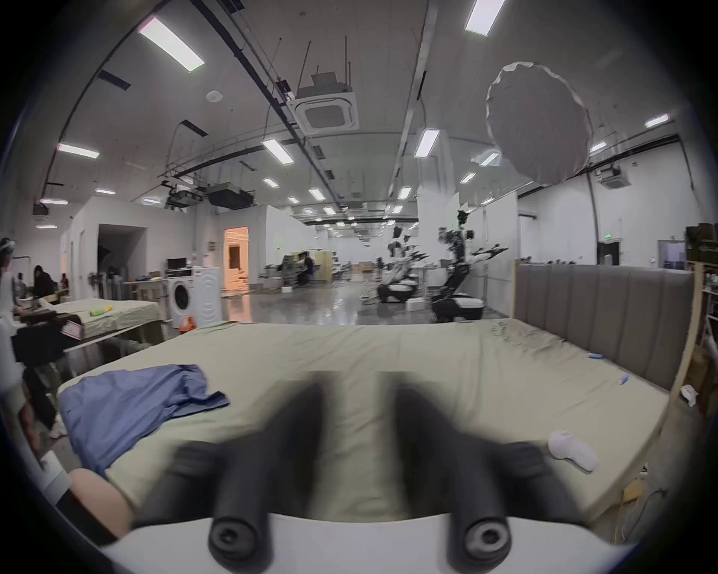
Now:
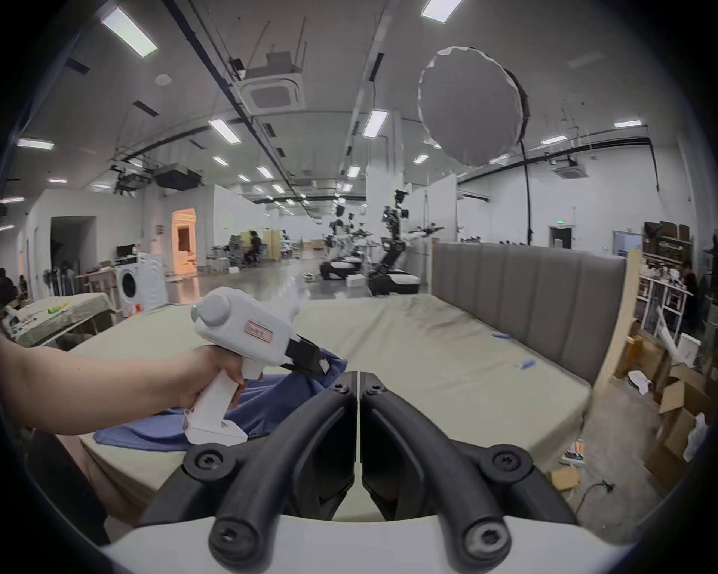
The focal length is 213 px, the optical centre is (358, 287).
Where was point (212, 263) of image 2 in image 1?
[265, 281]
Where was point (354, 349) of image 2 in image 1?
[478, 378]
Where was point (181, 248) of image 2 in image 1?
[231, 265]
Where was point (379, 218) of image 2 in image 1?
[435, 240]
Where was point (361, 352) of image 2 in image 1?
[484, 381]
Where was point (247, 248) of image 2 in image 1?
[300, 269]
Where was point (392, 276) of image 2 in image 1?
[457, 299]
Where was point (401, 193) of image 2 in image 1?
[463, 213]
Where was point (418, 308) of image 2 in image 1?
[511, 333]
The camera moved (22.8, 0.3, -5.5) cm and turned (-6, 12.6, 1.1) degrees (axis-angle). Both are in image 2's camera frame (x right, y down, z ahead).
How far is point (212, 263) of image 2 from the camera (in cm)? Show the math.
In image 1: (265, 281)
Lens distortion: too large to triangulate
Depth ≈ 591.9 cm
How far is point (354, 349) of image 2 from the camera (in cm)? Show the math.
In image 1: (478, 378)
Lens distortion: too large to triangulate
Depth ≈ 66.0 cm
